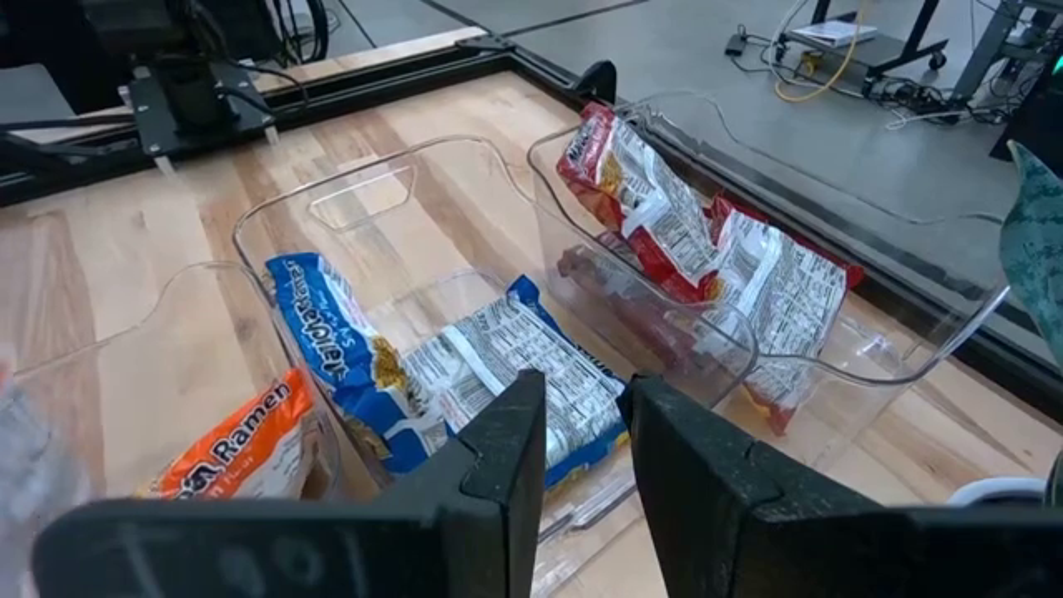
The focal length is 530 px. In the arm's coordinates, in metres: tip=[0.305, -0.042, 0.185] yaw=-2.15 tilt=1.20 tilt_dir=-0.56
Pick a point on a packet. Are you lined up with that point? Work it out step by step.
Packet: pixel (249, 462)
Spot straight below the gripper: below the image
Error right in the image ≈ -0.149 m
Error up in the image ≈ 0.061 m
Image right, in the arm's axes = (cos(yaw), sin(yaw)) = (cos(-2.15), sin(-2.15)) = (-0.547, -0.837)
Image up, in the arm's axes = (-sin(yaw), cos(yaw)) = (0.837, -0.547)
Move = error right × image right + error up × image up = -0.149 × (-0.547, -0.837) + 0.061 × (0.837, -0.547) = (0.133, 0.091) m
New position = tip + move = (0.305, -0.042) + (0.133, 0.091) = (0.438, 0.049) m
Length of the move = √(0.133² + 0.091²) = 0.161 m
Lined up (within 0.02 m)? 0.161 ≥ 0.02, so no
